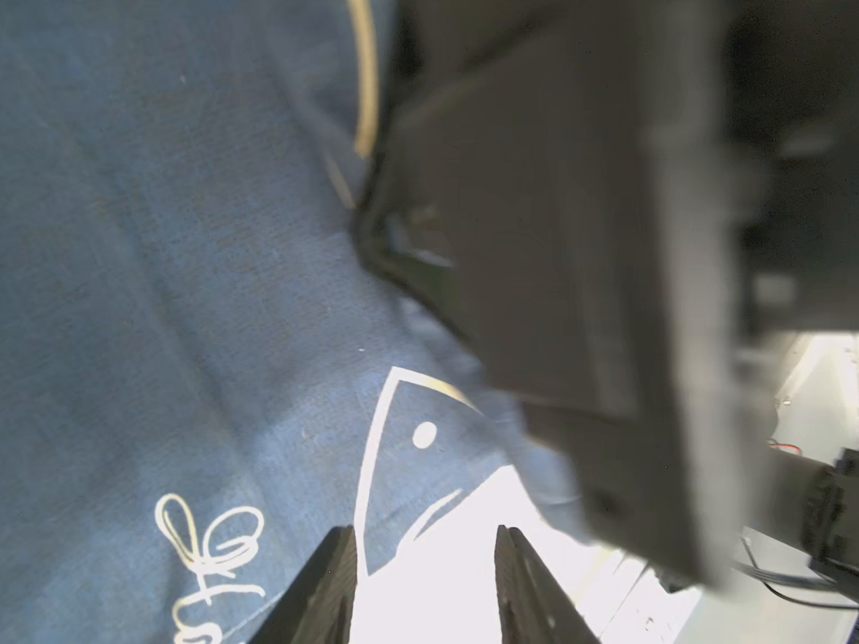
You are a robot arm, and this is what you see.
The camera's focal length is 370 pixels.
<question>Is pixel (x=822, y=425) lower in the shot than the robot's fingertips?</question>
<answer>no</answer>
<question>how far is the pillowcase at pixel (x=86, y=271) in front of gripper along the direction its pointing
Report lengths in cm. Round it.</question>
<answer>5</answer>
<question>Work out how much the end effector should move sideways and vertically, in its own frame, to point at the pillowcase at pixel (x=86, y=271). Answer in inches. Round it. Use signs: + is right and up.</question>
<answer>-4, 2</answer>
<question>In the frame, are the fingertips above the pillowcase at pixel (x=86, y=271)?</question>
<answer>no</answer>
